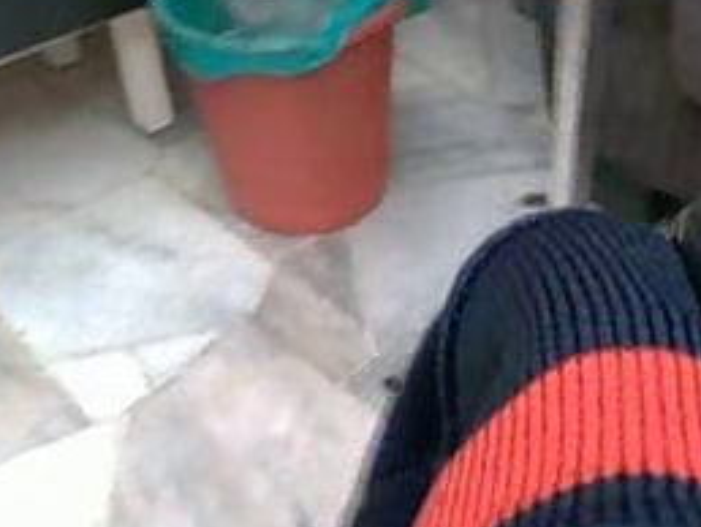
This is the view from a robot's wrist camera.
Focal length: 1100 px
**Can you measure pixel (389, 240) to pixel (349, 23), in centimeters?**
26.3 centimeters

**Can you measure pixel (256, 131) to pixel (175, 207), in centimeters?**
19.7 centimeters

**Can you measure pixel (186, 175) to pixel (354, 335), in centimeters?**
35.5 centimeters

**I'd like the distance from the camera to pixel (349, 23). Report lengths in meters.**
1.114 meters

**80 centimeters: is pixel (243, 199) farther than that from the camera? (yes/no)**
yes

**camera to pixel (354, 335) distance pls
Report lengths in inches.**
45.4 inches

